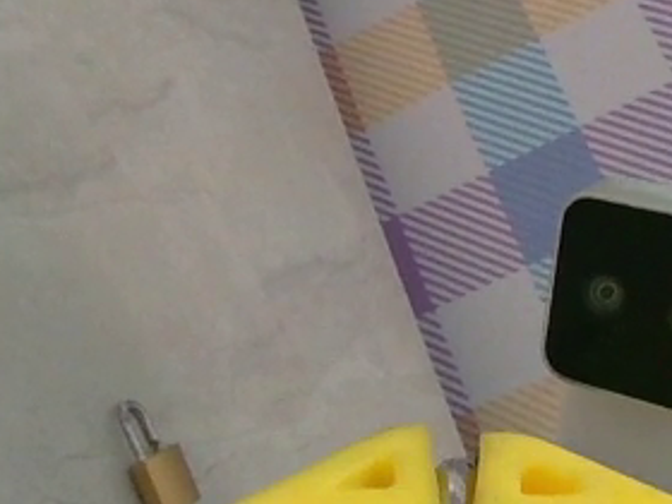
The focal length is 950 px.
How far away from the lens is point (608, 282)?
19.3 cm

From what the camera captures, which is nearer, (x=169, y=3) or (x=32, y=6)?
(x=32, y=6)

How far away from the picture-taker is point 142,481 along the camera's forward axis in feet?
1.252

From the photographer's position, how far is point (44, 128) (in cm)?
42.3

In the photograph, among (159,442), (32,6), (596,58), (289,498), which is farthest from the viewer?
(596,58)

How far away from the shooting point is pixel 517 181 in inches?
30.95

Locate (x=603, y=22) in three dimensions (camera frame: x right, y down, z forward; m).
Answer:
(0.226, -0.193, 0.764)

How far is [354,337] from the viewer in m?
0.612

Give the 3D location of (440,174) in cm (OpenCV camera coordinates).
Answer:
(9.2, -6.8, 81.8)

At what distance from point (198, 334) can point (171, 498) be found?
96mm

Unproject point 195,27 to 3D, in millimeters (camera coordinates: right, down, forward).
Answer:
(-88, -142, 599)

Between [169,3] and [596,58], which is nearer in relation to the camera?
[169,3]

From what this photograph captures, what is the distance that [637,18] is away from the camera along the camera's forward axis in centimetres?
75.2

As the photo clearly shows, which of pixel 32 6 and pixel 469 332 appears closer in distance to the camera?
pixel 32 6

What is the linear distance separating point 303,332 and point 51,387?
0.207 metres

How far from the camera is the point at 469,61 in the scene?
815 millimetres

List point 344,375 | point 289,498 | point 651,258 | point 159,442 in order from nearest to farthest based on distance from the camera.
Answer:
point 289,498 < point 651,258 < point 159,442 < point 344,375

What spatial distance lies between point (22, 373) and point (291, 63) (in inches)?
16.26

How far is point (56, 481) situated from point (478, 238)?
0.504m

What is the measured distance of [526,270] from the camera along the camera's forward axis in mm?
776

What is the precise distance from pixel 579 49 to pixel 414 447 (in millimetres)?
736

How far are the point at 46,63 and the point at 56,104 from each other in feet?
0.069

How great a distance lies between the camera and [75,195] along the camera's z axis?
0.425 metres
